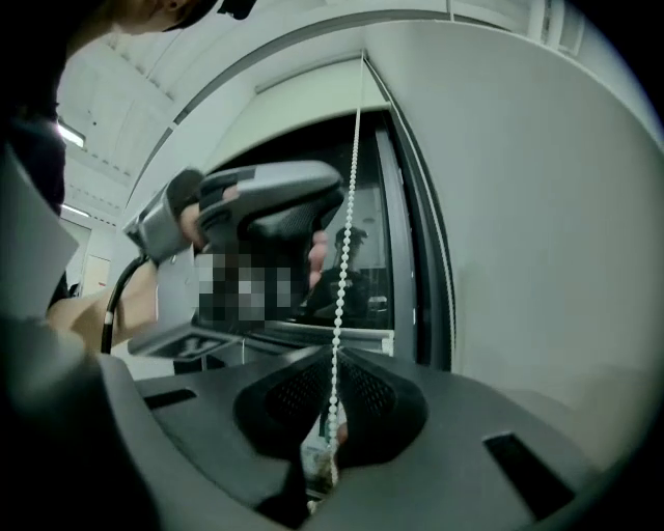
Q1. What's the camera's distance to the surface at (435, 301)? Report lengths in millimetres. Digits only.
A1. 186

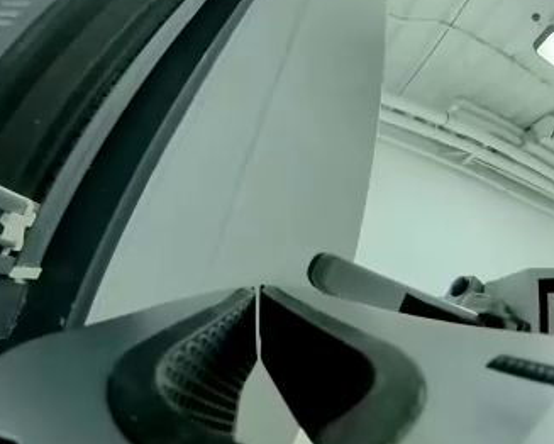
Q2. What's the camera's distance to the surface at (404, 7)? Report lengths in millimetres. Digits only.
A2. 1186

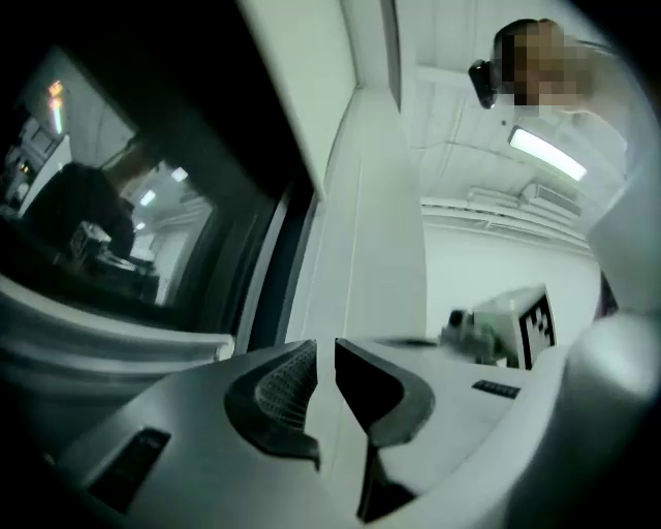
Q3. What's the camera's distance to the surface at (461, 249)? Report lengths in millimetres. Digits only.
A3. 1749

